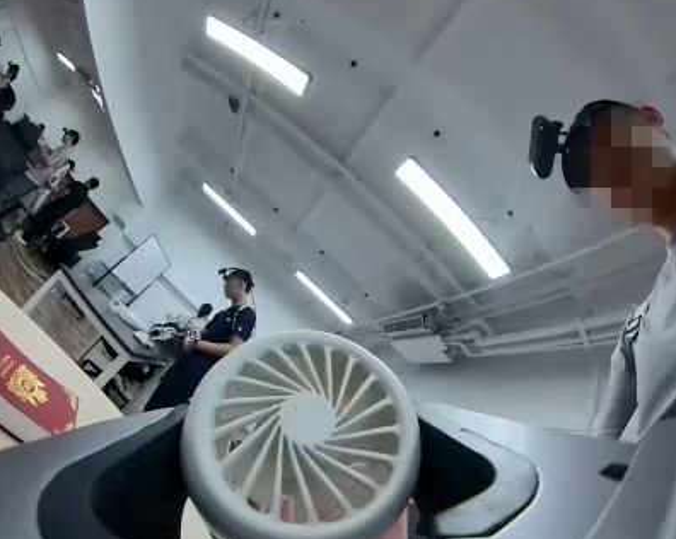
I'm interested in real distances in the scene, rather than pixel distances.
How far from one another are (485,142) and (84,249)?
5983mm

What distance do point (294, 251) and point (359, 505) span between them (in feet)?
15.254

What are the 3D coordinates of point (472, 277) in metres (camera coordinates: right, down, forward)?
(1.751, 0.089, 3.276)

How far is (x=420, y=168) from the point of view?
193.9 cm

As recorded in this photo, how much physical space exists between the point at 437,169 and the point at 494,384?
2575mm

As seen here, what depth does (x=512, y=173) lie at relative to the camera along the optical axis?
2.298 metres

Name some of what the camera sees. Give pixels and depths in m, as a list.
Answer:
- small white fan [297,428]: 0.085 m

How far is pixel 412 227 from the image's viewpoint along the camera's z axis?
3361mm

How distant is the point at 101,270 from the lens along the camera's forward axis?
3.359 m

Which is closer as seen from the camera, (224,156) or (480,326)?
(480,326)

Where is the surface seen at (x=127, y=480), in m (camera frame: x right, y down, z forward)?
(-0.061, 0.064, 0.048)

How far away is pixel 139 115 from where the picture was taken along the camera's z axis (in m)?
2.976

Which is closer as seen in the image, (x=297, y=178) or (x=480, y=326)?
(x=480, y=326)

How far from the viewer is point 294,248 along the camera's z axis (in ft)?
15.256

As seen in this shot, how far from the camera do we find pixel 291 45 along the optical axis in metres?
2.422

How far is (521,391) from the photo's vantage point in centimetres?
244.5

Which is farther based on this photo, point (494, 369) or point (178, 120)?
point (178, 120)

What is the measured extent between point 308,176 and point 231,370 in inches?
147.80
